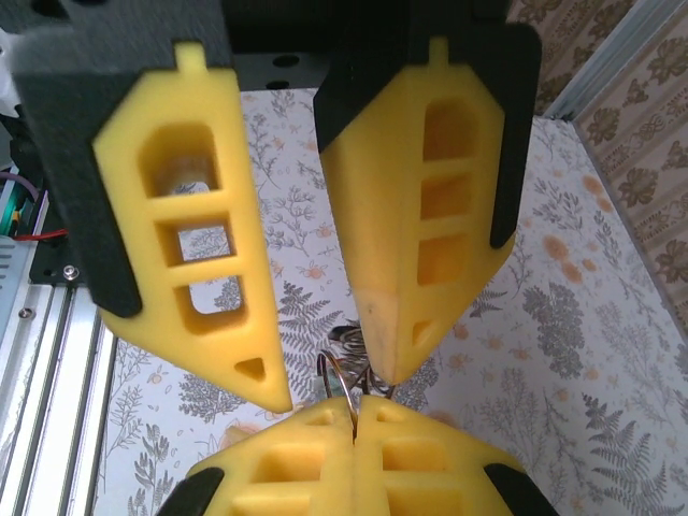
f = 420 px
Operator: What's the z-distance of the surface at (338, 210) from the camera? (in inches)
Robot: About 4 in
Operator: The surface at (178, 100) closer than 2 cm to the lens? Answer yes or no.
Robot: No
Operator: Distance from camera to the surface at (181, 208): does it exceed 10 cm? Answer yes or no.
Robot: No
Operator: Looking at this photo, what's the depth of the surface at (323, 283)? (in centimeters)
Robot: About 47 cm
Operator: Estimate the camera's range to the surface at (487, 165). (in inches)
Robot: About 3 in
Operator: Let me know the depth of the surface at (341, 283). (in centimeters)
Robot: About 48 cm
